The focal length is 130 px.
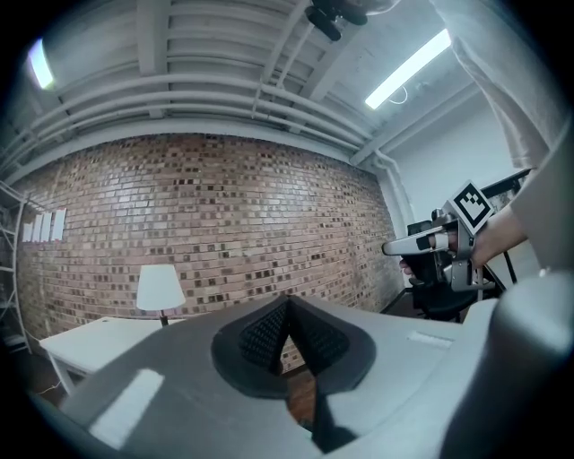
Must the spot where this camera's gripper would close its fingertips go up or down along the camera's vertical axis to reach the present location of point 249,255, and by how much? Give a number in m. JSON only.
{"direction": "down", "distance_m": 0.154}

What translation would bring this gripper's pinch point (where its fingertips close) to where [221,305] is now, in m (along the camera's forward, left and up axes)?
(0.707, 0.455, -0.481)

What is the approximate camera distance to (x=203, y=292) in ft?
2.588

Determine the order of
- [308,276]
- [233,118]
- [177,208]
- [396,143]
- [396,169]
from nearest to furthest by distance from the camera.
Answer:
[177,208]
[308,276]
[233,118]
[396,143]
[396,169]

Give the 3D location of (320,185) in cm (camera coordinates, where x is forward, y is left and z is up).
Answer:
(153.2, -40.8, 51.7)

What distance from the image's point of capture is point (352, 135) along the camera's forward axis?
1579mm

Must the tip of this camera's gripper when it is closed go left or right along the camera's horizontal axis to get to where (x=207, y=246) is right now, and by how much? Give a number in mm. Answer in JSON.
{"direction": "left", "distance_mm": 568}

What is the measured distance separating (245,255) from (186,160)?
0.983 meters

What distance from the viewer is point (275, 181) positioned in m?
1.277

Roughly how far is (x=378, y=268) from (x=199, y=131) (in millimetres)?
2739

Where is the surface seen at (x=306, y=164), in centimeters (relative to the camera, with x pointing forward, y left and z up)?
(153.1, -24.2, 77.7)

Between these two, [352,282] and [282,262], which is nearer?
[282,262]

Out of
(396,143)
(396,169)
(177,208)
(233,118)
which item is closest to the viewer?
(177,208)

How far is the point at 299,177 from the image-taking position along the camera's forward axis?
4.662ft

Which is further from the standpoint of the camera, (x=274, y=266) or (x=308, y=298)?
(x=274, y=266)

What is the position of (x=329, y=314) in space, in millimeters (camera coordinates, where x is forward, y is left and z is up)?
(72, -26, -52)

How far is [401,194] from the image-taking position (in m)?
1.818

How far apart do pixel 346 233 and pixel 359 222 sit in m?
0.336

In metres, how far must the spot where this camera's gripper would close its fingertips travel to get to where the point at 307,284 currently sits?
1.125

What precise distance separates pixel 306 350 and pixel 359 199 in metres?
2.100

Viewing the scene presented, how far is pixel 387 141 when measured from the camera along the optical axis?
4.946 feet

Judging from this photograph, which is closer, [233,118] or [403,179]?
[233,118]

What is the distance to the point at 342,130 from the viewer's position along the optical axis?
4.841 feet

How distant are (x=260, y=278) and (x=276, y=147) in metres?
1.382

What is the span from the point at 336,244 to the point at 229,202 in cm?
113.3

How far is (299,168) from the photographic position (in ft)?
4.790

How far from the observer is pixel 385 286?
1.618 metres
